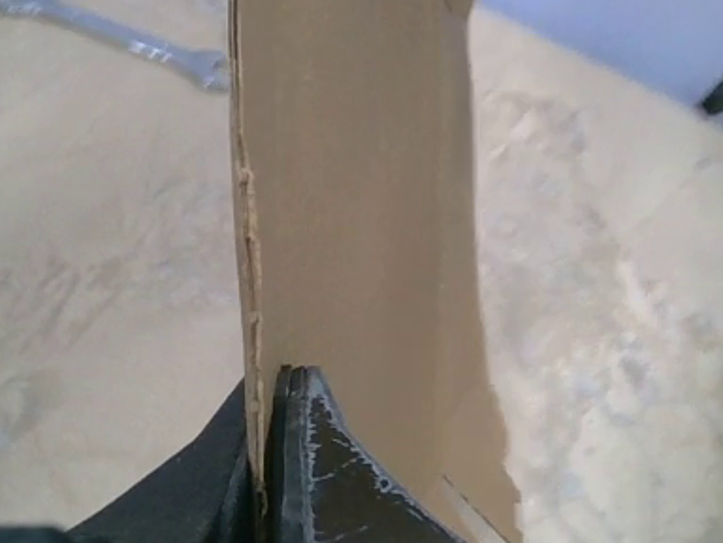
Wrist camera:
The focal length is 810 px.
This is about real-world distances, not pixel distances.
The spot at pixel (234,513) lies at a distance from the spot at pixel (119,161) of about 40.0 centimetres.
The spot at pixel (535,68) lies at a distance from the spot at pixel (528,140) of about 8.8 centimetres.
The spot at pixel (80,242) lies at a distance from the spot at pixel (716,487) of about 35.6 centimetres.
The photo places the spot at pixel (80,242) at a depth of 41.4 centimetres.
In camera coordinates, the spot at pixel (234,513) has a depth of 8.4 centimetres.
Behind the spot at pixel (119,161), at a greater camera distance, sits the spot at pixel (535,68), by 16.9 centimetres.
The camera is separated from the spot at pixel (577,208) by 53.6 centimetres.
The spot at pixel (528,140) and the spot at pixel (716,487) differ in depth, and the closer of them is the spot at pixel (716,487).
